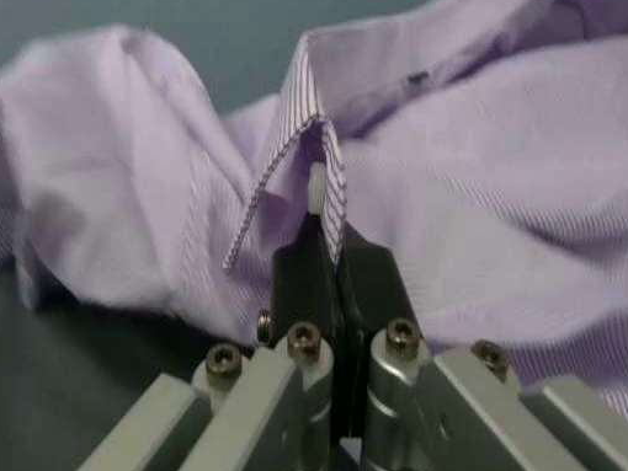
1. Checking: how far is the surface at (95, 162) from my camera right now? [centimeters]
Roughly 17.5 cm.
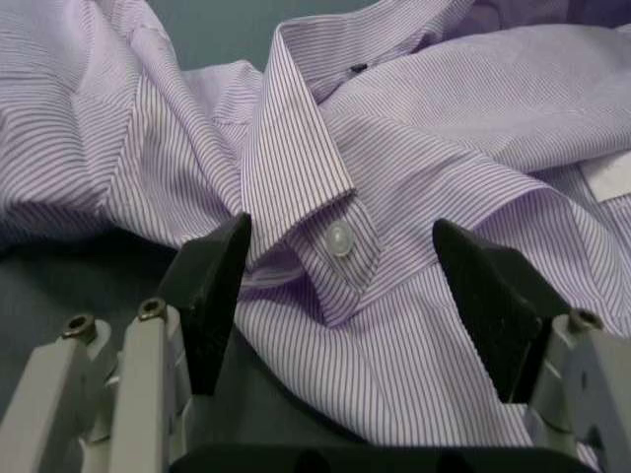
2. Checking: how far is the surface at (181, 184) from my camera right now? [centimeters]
Roughly 17.7 cm.
